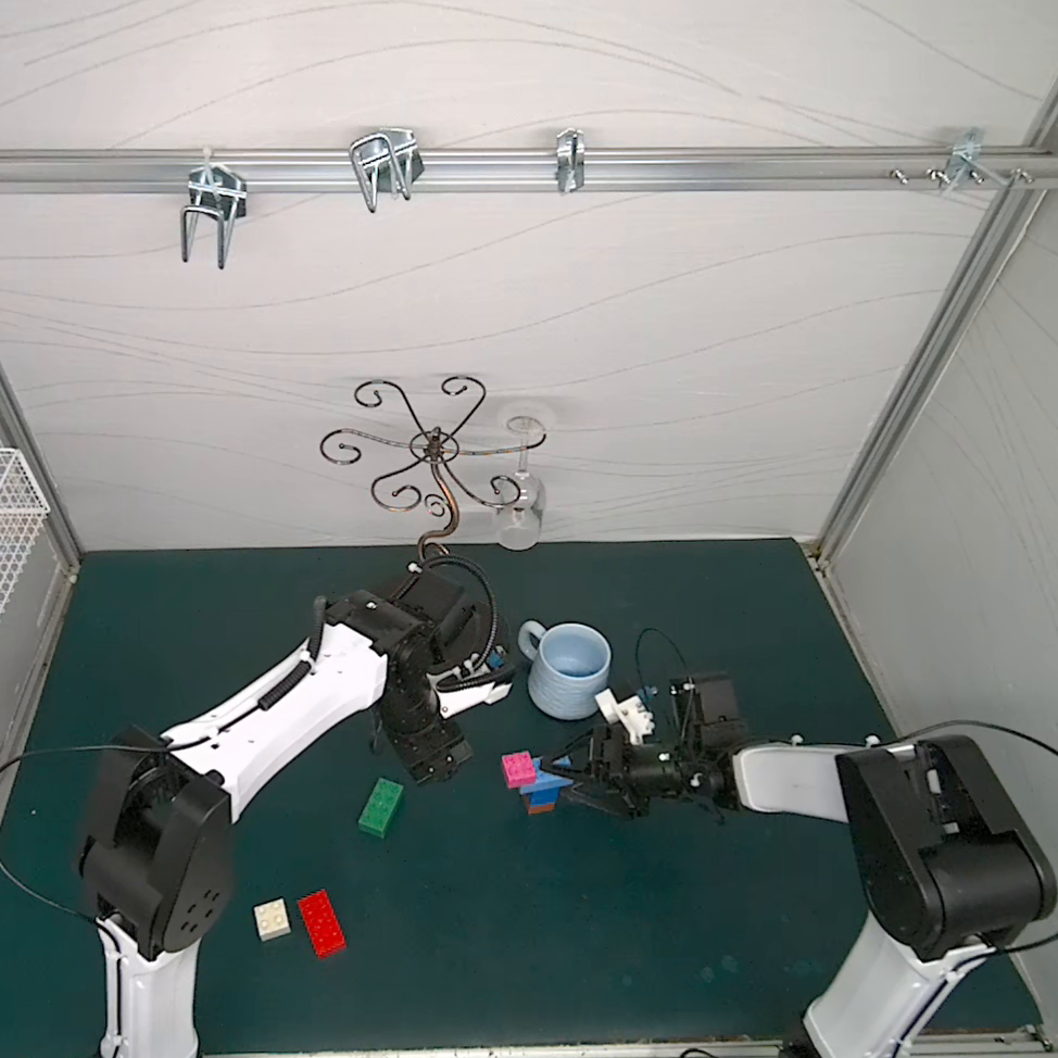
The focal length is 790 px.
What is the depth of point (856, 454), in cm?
114.7
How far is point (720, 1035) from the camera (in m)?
0.80
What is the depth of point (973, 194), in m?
0.89
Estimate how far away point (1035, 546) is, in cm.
86.6
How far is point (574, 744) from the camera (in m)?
0.89
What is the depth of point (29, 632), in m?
1.18
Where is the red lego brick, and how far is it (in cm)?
(326, 933), 84.9 cm
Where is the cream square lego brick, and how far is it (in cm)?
(273, 920), 85.8 cm
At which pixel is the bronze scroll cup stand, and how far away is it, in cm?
(437, 450), 90.4 cm
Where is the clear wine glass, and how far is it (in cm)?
(520, 514), 101.5 cm
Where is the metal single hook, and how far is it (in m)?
(570, 171), 0.795 m
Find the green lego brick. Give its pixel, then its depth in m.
(378, 816), 0.942 m
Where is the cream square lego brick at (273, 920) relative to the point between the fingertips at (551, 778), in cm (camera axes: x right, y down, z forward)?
-31.2, 14.0, -7.2
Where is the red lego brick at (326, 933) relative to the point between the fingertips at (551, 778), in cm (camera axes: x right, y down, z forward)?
-25.3, 15.0, -8.2
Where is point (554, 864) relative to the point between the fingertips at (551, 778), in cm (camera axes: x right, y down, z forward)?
0.3, 9.9, -0.5
